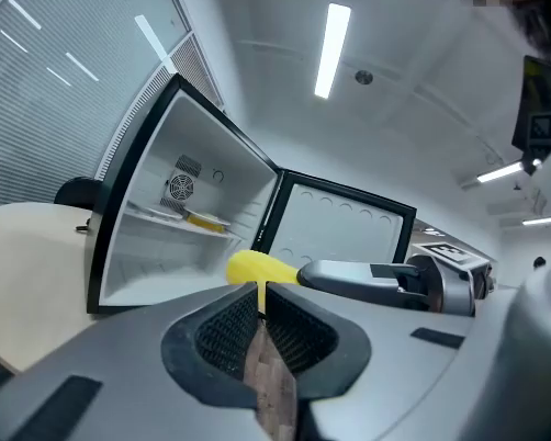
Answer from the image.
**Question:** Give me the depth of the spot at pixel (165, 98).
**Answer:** roughly 0.189m

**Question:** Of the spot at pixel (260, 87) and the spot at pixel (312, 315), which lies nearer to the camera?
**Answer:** the spot at pixel (312, 315)

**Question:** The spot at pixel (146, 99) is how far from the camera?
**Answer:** roughly 0.840m

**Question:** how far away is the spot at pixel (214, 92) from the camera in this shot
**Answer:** roughly 1.568m

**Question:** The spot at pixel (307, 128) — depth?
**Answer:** roughly 2.759m

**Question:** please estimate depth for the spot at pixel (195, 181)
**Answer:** roughly 0.493m

